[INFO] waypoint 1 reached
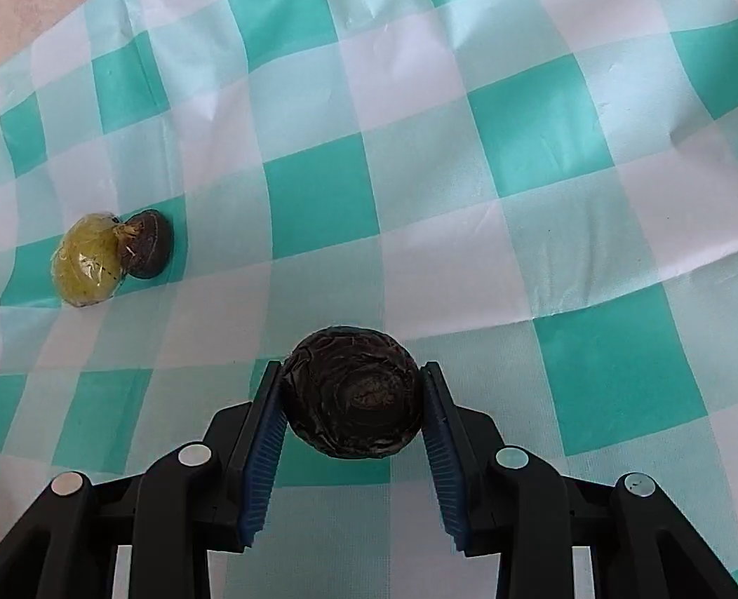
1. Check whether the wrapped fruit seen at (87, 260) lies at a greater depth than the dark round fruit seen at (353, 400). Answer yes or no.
yes
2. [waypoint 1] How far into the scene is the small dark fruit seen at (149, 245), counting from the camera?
22.1 cm
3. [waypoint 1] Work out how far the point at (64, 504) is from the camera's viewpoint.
5.8 cm
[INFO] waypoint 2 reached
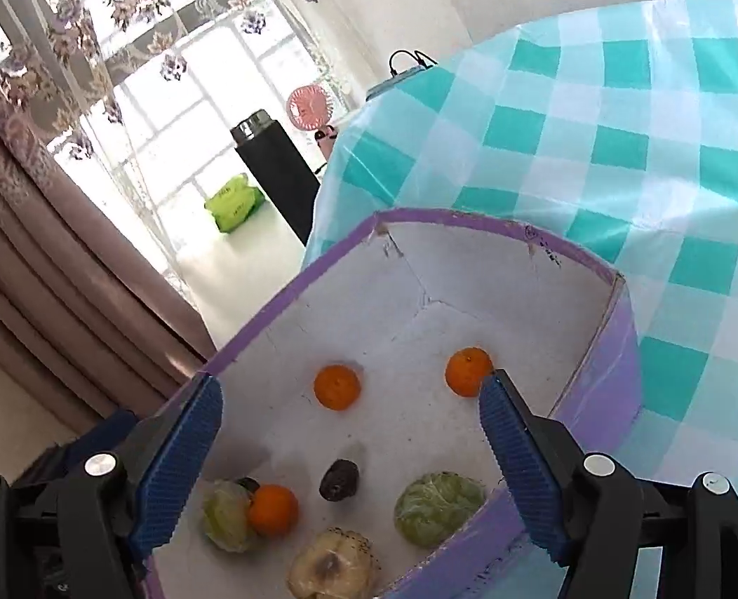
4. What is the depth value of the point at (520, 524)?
18.2 cm
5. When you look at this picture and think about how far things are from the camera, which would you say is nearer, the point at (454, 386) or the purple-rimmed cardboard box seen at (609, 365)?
the purple-rimmed cardboard box seen at (609, 365)
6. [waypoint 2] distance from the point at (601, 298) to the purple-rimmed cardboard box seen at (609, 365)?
4.9 cm
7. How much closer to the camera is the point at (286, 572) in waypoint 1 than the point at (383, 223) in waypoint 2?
25.9 cm
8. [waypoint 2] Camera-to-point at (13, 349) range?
60.9 cm
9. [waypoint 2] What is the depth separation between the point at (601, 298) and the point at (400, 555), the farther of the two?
4.8 cm
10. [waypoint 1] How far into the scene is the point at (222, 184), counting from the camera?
23.1 cm
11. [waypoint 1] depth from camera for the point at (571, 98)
16.4 cm
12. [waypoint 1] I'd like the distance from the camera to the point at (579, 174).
16.8 cm
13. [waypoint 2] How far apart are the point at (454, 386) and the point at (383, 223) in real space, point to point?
15.4 cm
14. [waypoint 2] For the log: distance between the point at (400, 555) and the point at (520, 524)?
12.1 cm
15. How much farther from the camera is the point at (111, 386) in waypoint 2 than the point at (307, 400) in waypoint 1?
60.8 cm
